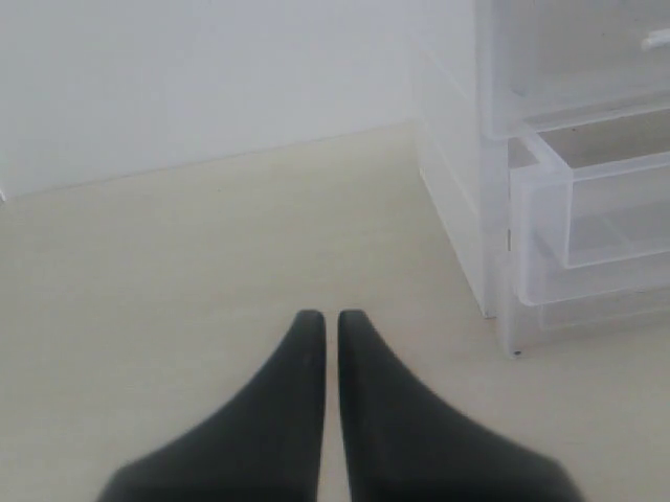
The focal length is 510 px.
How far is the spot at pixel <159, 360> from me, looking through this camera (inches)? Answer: It's roughly 14.5in from the lens.
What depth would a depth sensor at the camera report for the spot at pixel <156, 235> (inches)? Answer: I'd estimate 20.3in.
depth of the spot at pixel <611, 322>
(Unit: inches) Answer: I'd estimate 13.0in.
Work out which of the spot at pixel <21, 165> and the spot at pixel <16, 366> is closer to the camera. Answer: The spot at pixel <16, 366>, I think.
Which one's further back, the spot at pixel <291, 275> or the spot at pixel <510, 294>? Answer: That's the spot at pixel <291, 275>.
